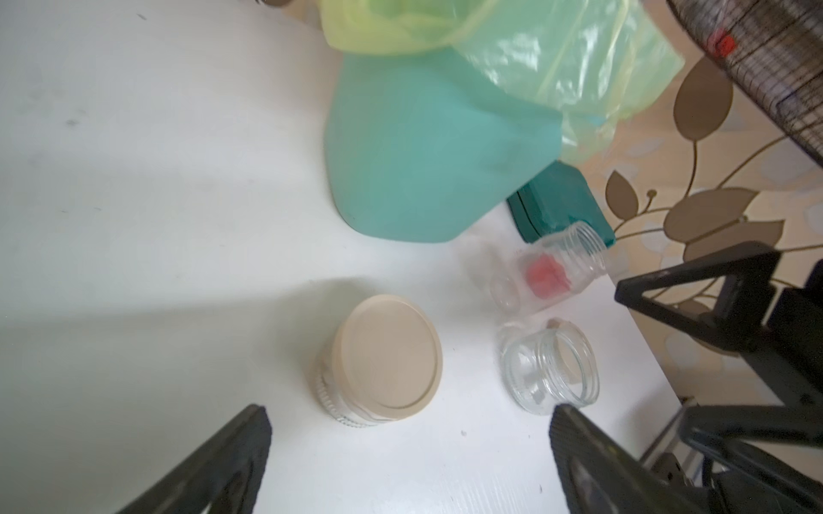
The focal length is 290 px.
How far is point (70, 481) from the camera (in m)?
0.151
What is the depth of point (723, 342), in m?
0.195
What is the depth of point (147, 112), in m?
0.260
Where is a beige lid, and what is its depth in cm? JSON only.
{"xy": [387, 354], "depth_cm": 19.6}
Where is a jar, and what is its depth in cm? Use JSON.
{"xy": [550, 366], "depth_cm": 30.5}
